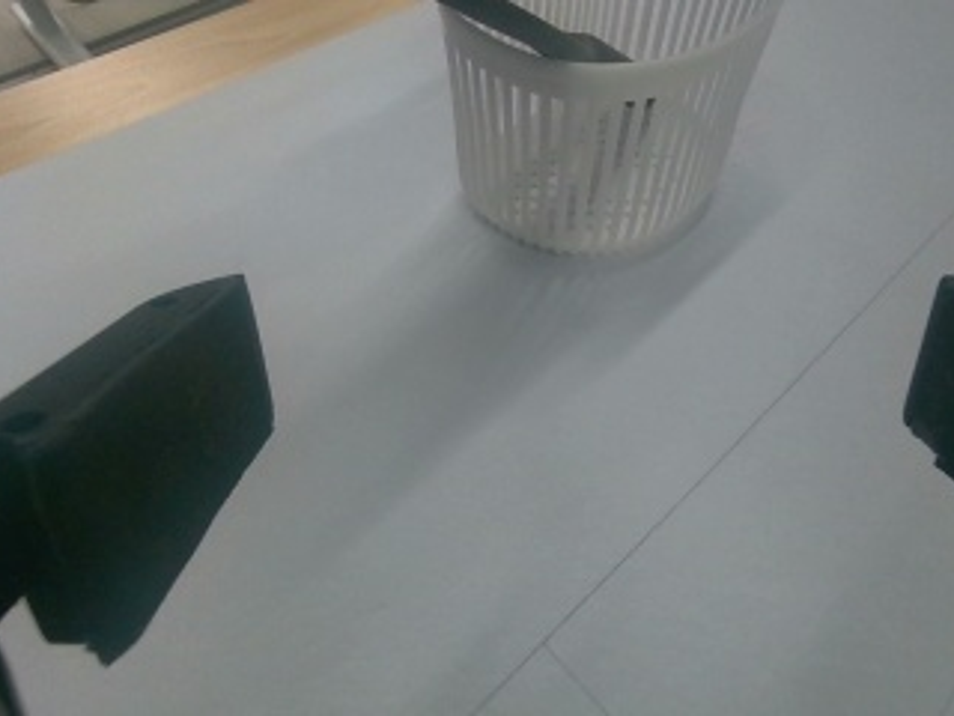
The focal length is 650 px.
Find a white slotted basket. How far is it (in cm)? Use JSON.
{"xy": [591, 141], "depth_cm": 21.3}
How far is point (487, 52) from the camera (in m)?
0.201
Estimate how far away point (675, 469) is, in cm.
22.2
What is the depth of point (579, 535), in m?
0.208
